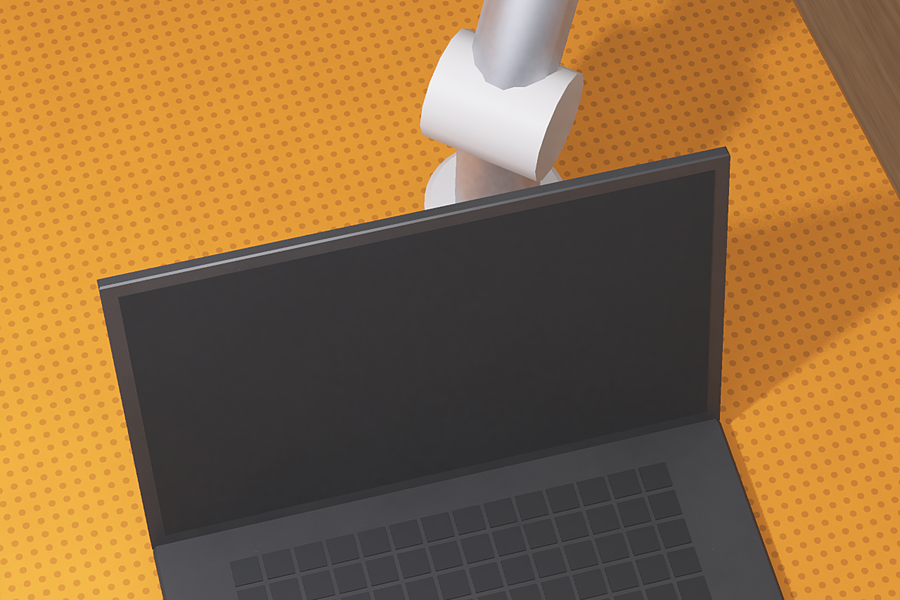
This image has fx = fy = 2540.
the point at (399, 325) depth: 1.40 m
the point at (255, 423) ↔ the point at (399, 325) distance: 0.10 m
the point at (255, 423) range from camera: 1.42 m
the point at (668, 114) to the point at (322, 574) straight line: 0.40 m
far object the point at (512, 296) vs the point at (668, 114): the point at (668, 114)
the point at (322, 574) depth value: 1.46 m
